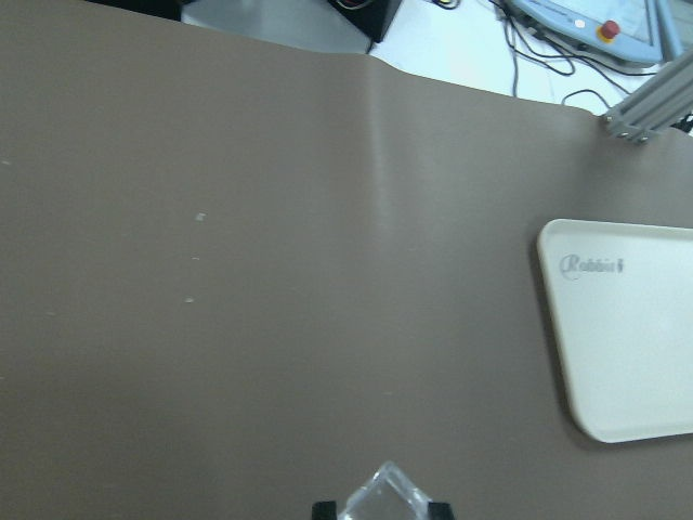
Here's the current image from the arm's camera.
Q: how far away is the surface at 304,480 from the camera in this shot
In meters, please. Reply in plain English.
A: About 0.361 m.
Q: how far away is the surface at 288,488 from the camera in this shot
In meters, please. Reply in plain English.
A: About 0.356 m.
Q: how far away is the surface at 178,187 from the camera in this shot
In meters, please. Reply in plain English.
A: About 0.412 m.
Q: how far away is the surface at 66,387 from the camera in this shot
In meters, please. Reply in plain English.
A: About 0.334 m.
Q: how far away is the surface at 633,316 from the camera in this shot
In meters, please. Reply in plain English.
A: About 0.523 m.
